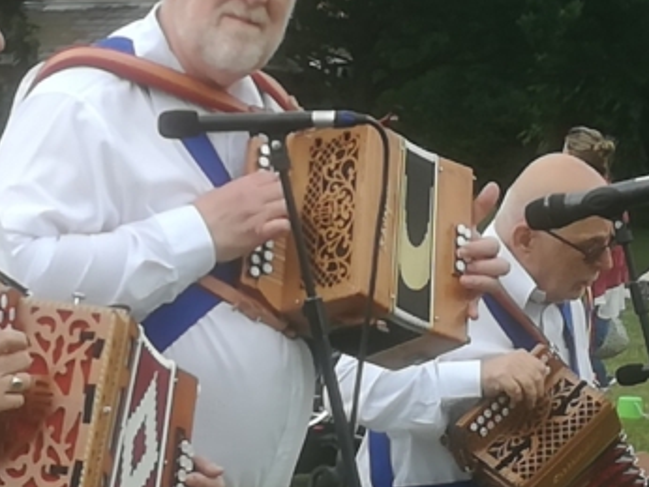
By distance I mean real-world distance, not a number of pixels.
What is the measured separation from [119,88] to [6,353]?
3.41ft

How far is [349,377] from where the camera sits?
3.50m

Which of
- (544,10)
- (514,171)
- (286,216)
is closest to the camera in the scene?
(286,216)

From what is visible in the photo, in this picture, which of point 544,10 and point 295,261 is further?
point 544,10

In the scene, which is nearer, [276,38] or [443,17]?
[276,38]

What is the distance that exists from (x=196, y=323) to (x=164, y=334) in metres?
0.07

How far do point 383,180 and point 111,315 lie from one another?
2.82 feet

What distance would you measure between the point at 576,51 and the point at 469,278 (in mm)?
22013

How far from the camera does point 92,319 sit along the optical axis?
229 centimetres

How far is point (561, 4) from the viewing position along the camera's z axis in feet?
80.5

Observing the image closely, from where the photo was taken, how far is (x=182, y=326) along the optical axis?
3069 mm

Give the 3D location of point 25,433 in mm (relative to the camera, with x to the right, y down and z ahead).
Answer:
(-420, 267, 2265)

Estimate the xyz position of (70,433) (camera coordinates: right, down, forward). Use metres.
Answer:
(-0.35, 0.26, 2.24)

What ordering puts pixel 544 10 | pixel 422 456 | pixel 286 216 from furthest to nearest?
pixel 544 10 > pixel 422 456 > pixel 286 216

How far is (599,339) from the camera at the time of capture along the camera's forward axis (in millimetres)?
7969

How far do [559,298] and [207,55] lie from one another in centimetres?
114

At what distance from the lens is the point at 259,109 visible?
3.27 meters

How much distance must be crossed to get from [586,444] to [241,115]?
124 centimetres

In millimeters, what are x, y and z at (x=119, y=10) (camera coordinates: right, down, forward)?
(-3688, -4199, 29184)

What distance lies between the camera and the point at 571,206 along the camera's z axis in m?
3.37

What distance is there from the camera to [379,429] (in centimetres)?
360

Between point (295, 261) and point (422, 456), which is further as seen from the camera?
point (422, 456)

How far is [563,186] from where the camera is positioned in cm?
382
